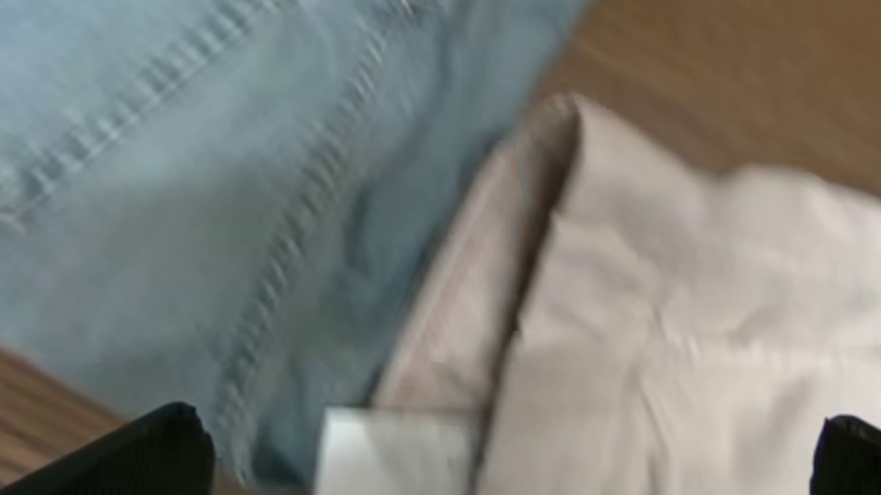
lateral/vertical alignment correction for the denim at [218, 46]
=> left by 8.9 centimeters; up by 3.3 centimeters
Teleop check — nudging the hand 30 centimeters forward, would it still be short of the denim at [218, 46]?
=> no
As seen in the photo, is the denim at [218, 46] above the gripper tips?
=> yes
